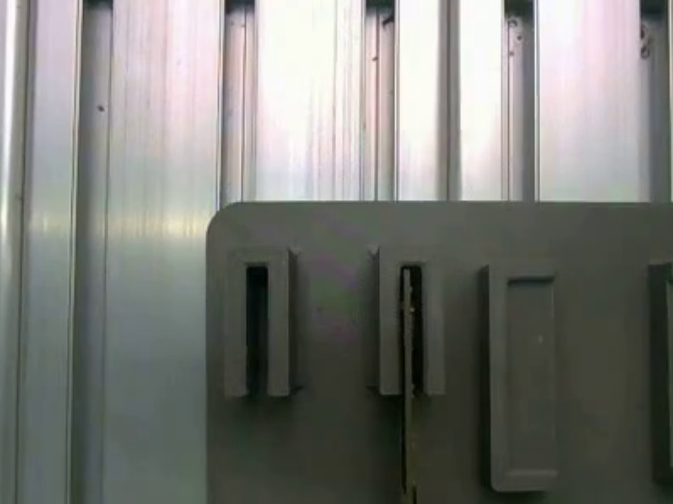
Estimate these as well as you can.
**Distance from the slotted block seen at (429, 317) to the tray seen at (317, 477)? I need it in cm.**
5.5 centimeters

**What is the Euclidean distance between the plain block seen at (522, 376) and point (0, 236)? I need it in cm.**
14.7 centimeters

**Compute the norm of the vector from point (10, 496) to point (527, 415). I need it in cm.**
14.1 centimeters

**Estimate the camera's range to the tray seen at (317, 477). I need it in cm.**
17.4 centimeters

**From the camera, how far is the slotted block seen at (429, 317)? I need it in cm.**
15.5 centimeters

